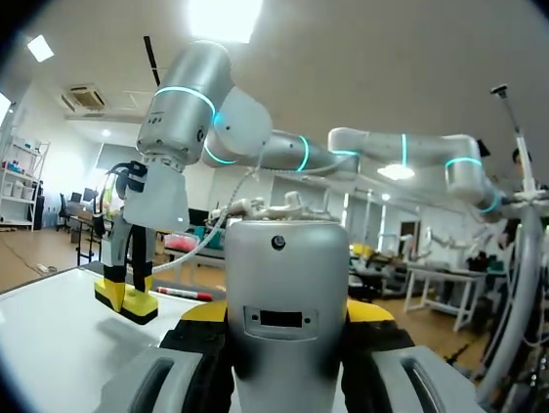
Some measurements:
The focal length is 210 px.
Say whether the spot at pixel (418, 293) is located less than 250 cm from the camera that shot this.
No.
Depth difference? the spot at pixel (280, 190) vs. the spot at pixel (454, 317).
The spot at pixel (280, 190) is farther by 327 cm.
From the camera, how far is the spot at pixel (320, 390)?
That's 6 cm.
